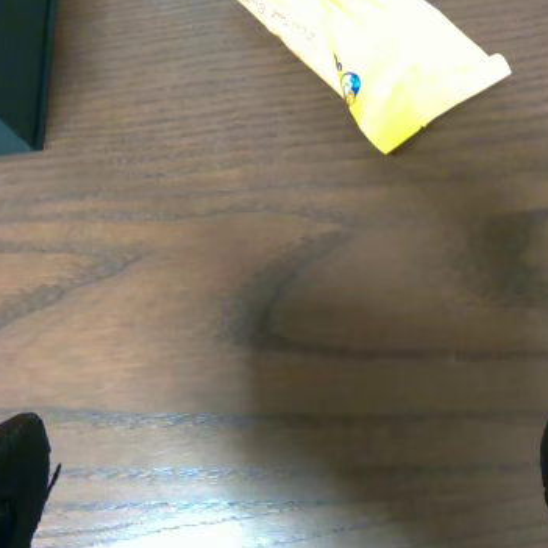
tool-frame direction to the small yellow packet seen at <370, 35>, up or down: Up.
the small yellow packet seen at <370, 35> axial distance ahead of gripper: 13.8 centimetres.
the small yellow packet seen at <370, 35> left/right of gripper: Right.
